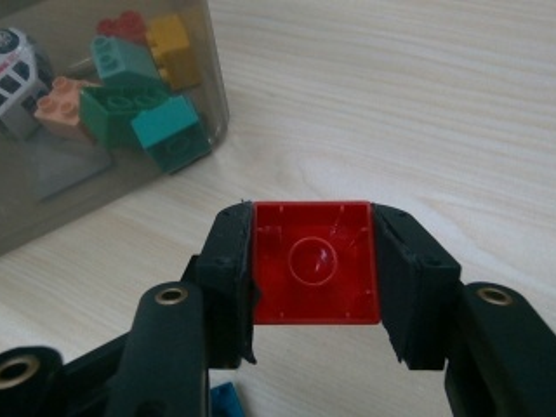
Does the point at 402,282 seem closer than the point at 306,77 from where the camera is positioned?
Yes

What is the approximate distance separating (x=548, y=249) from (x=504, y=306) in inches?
5.77

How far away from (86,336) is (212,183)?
10.1 cm

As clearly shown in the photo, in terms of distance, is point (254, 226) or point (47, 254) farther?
point (47, 254)

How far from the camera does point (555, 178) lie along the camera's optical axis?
0.642 ft

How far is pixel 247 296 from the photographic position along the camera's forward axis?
3.26 inches

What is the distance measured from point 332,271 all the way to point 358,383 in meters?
0.09

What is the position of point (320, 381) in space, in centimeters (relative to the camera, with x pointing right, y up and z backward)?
(1.9, -7.5, -16.4)

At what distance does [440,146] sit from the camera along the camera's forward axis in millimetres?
212

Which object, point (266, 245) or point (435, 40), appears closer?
point (266, 245)

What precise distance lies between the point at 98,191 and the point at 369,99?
172mm

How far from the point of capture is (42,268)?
0.20m

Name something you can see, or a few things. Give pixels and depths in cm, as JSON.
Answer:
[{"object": "red brick", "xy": [313, 263], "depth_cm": 9.7}]

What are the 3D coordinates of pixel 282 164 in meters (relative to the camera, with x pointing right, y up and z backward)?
(0.003, 0.026, -0.218)

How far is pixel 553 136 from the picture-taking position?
0.21 metres

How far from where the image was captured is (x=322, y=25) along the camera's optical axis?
0.883 ft

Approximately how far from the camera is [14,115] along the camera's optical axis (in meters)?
0.22

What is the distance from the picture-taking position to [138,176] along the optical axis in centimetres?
22.3
